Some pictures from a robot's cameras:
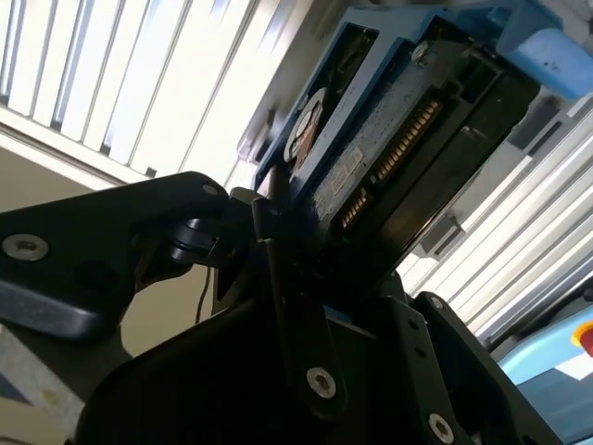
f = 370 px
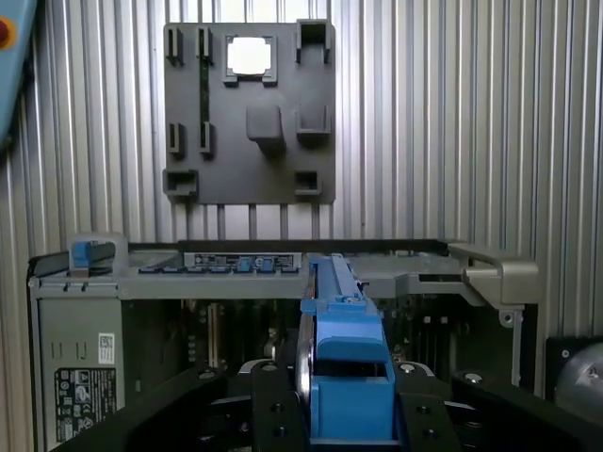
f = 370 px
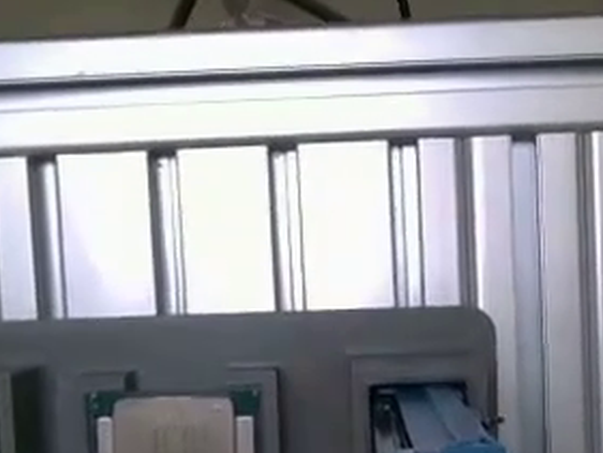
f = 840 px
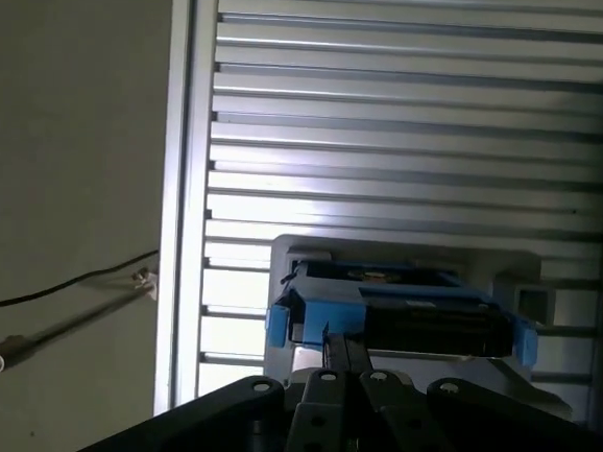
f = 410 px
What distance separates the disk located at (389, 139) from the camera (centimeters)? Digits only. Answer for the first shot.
9.4
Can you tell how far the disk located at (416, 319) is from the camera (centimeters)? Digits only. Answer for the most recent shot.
17.7
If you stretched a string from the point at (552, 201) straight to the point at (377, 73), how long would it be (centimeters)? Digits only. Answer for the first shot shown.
29.8
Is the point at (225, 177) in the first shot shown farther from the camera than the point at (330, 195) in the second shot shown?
no
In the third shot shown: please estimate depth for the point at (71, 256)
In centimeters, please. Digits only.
28.4
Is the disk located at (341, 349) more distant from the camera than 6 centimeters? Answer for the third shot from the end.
yes
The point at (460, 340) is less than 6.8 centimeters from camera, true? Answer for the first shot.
no
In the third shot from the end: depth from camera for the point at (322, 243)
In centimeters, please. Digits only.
44.8
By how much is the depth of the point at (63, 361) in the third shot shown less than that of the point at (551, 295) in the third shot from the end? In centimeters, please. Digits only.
20.2
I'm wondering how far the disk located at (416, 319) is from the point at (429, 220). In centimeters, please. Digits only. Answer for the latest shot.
16.7
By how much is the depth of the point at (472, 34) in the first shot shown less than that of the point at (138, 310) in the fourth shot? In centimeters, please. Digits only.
108.3
